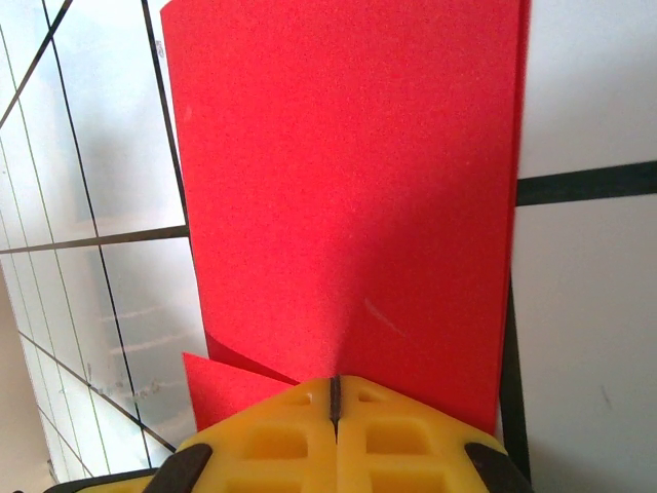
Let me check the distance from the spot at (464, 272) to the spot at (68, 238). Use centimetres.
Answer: 25.3 cm
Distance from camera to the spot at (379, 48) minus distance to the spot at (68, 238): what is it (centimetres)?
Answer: -17.4 cm
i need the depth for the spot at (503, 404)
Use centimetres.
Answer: 6.8 cm
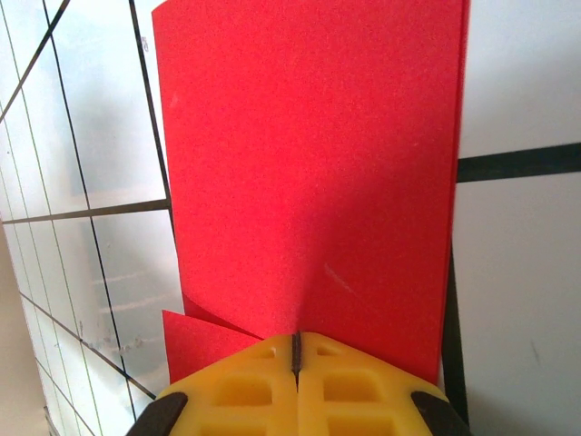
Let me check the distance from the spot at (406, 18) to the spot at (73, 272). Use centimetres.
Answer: 27.6 cm
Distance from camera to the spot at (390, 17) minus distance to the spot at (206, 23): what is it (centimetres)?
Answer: -3.5 cm
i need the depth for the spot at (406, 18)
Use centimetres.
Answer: 6.1 cm
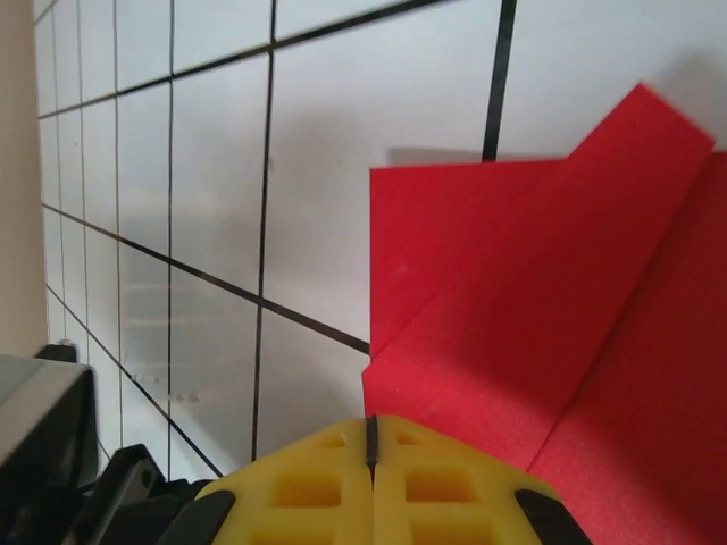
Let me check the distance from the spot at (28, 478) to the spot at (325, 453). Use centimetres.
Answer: 7.2 cm
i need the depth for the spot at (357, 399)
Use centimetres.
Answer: 14.9 cm
